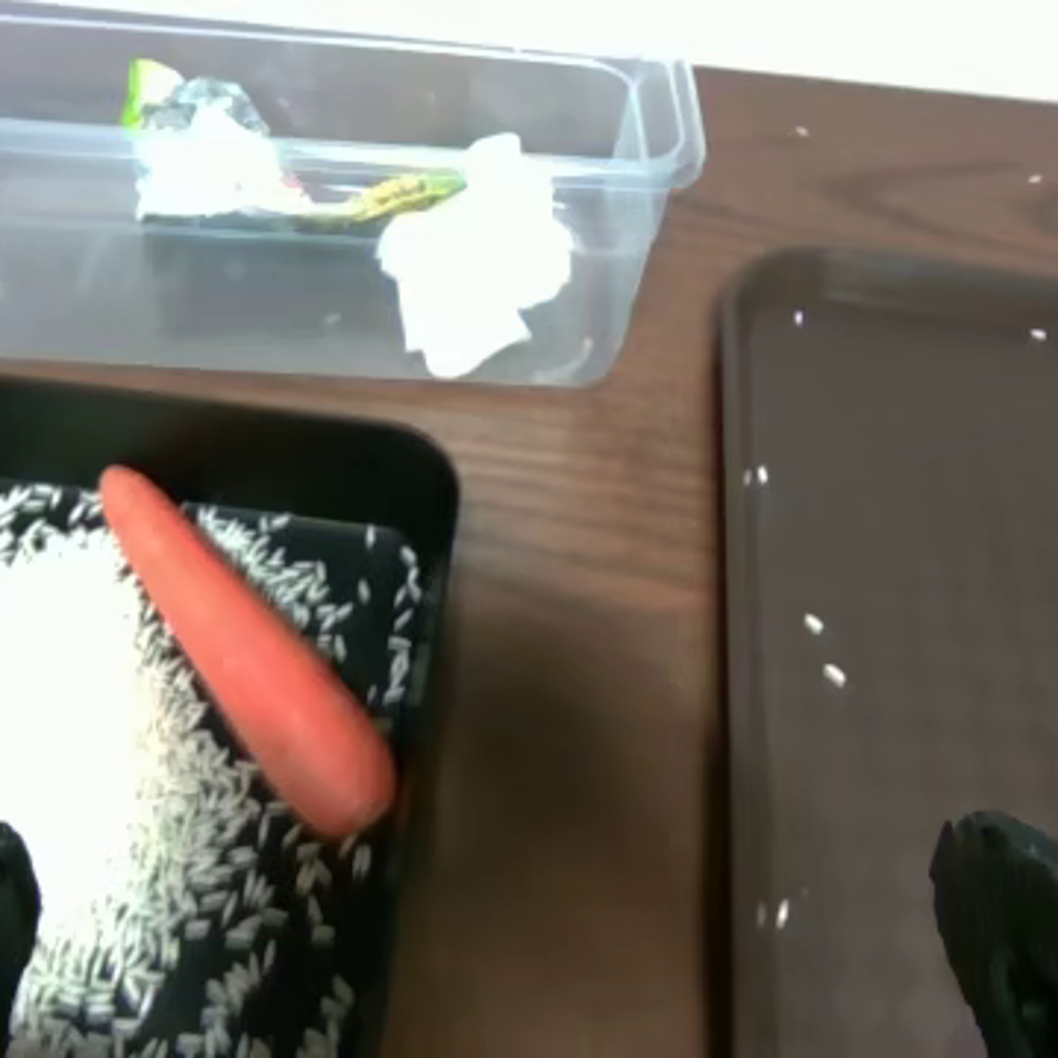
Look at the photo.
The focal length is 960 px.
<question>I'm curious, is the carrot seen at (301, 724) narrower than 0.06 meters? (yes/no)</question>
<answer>yes</answer>
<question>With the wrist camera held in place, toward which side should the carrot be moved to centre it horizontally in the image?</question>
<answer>right</answer>
